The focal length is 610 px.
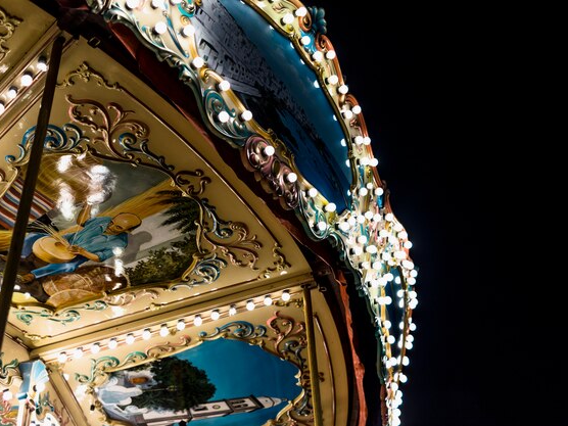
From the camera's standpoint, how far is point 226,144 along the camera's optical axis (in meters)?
3.41

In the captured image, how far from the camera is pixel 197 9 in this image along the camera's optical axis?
3.36 meters

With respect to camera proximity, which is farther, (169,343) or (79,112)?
(169,343)

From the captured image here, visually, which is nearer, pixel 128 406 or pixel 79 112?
pixel 79 112

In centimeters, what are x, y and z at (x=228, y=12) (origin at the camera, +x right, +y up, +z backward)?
(-33, 119, -363)

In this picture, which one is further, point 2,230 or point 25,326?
point 25,326

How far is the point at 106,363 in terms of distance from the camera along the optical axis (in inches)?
236

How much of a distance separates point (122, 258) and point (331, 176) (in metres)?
1.83

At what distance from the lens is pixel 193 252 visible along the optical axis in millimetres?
4909

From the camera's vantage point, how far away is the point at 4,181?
162 inches

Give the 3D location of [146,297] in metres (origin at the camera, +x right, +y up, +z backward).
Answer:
(-1.23, -0.76, -5.44)

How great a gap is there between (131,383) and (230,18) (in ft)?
13.4

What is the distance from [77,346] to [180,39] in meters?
3.80

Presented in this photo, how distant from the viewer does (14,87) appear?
11.4 ft

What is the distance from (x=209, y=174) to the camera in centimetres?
419

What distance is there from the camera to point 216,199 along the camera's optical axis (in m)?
4.40

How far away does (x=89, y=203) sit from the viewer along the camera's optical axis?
442 cm

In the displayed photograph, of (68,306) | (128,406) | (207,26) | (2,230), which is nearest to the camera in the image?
(207,26)

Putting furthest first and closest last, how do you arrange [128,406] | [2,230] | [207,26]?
[128,406] → [2,230] → [207,26]

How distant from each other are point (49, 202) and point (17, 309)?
1578mm

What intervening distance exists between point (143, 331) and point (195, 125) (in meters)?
3.03

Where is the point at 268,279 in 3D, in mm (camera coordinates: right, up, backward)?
(-135, -566, -5198)

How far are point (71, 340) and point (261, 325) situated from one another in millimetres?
1886
